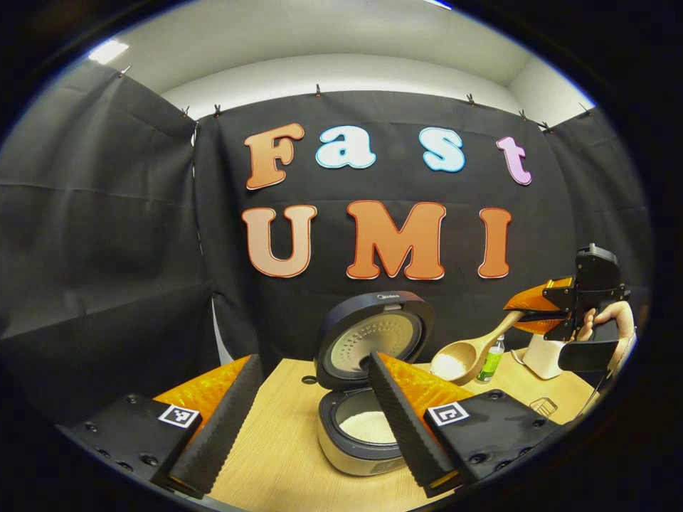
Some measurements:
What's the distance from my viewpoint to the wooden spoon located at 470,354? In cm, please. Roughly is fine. About 24 cm.
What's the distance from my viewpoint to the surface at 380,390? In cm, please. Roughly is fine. About 12 cm.
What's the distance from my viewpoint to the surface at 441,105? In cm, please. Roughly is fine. About 74 cm.
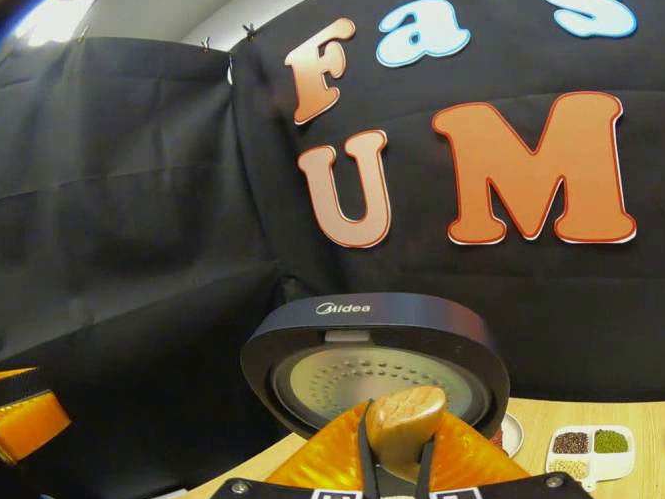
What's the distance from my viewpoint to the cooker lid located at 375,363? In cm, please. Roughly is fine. About 22 cm.
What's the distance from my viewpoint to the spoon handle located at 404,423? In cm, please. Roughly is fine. About 9 cm.
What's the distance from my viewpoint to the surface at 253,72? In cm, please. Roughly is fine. About 92 cm.
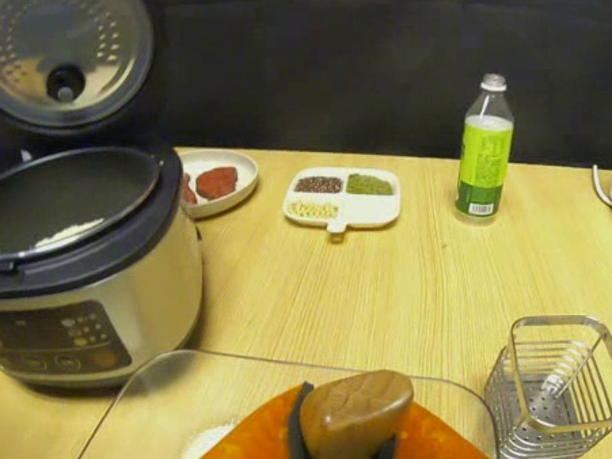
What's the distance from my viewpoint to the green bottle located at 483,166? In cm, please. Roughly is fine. About 47 cm.
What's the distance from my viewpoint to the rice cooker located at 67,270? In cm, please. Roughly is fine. About 24 cm.
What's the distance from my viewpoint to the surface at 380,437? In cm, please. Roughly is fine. About 10 cm.
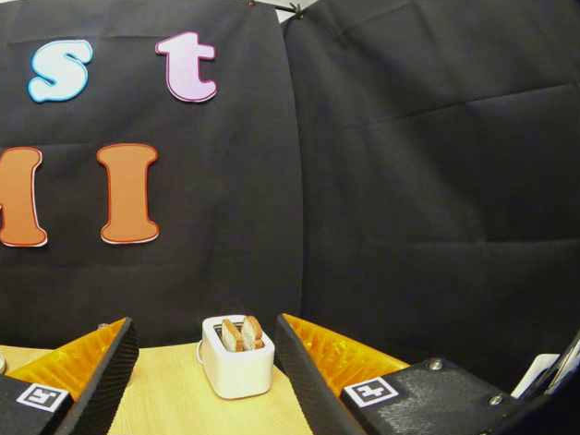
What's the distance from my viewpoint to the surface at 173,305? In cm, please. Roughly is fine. About 79 cm.
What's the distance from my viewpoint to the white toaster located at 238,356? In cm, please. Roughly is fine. About 49 cm.
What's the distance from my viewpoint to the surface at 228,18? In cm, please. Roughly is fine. About 78 cm.
